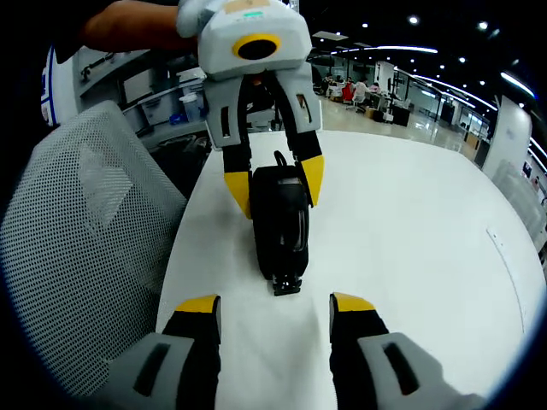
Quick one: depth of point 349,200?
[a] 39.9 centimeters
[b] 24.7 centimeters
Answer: [b] 24.7 centimeters
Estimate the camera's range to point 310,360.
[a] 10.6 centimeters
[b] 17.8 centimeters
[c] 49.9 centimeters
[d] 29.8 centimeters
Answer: [a] 10.6 centimeters
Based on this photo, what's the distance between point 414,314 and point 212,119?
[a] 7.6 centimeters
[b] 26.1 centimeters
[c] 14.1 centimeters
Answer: [b] 26.1 centimeters
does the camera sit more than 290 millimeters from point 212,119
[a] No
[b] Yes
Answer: [a] No
